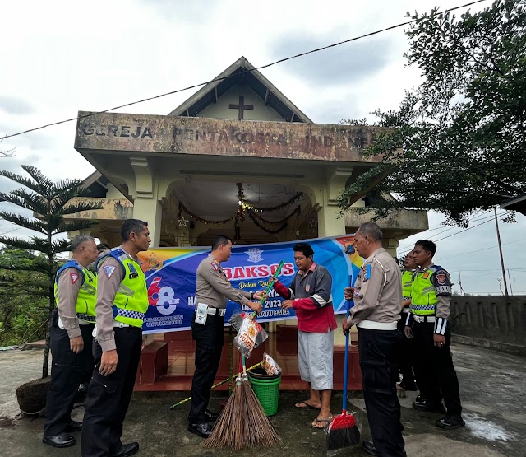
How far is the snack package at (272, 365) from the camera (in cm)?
331.1
